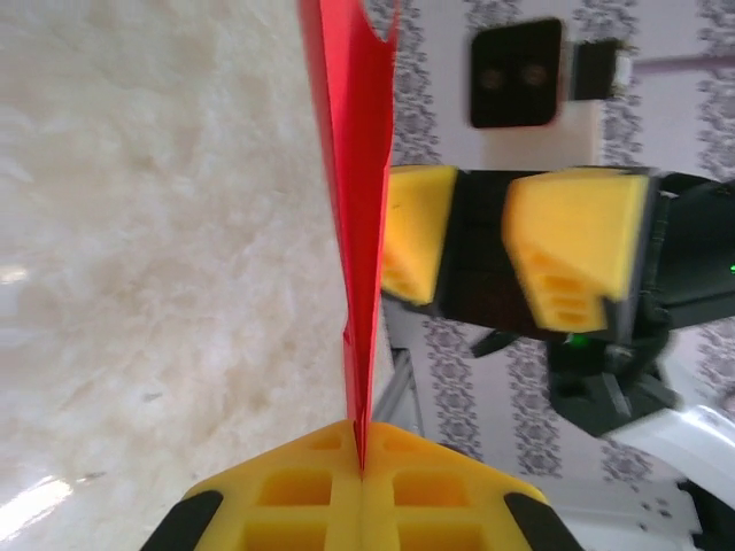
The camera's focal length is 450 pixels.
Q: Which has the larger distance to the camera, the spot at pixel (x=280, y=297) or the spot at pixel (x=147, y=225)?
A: That would be the spot at pixel (x=280, y=297).
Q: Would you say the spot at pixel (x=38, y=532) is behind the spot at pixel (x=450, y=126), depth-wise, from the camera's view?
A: no
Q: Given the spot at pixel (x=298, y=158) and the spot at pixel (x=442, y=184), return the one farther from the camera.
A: the spot at pixel (x=298, y=158)
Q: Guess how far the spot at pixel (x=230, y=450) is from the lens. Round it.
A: The camera is 35 centimeters from the spot at pixel (x=230, y=450).
